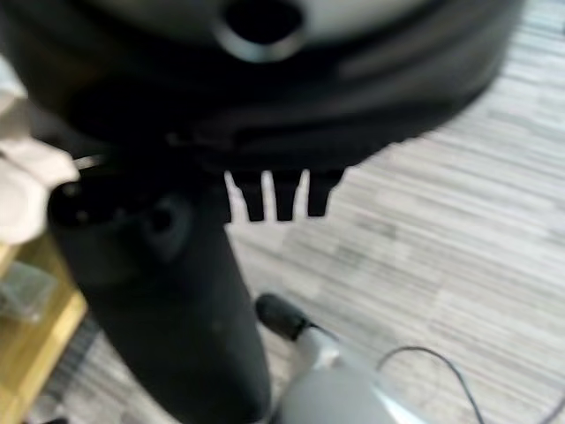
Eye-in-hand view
Give me the depth of point 555,26. Say it as you would aloud. Sixty-five centimetres
Need depth of point 146,223 from the camera. Say it as you would aloud. Seven centimetres
Find the depth of point 161,196. Say it as you would aloud. Seven centimetres
